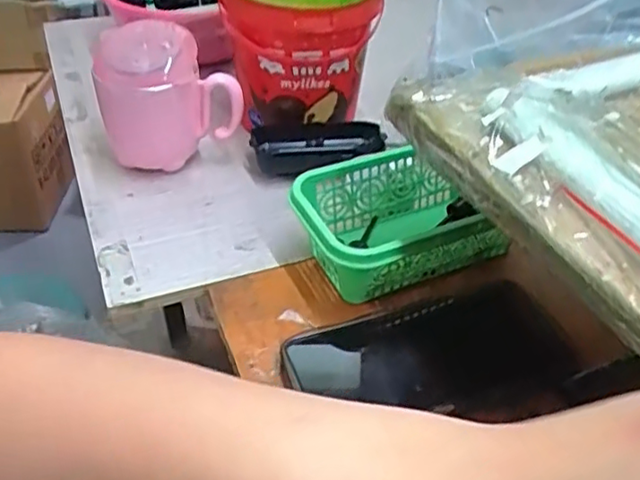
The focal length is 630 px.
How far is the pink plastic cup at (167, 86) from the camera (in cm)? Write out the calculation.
Edge pixels: (167, 21), (167, 171)
True size ≈ 12.1 cm
Apparent size = 171 - 21 = 150 px
Distance from the camera = focal length × true size / apparent size = 630 × 12.1 / 150 = 50.8 cm
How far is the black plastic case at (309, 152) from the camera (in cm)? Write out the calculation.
Edge pixels: (254, 153), (385, 146)
True size ≈ 11.1 cm
Apparent size = √((385 - 254)² + (153 - 146)²) = 131 px
Distance from the camera = focal length × true size / apparent size = 630 × 11.1 / 131 = 53.4 cm
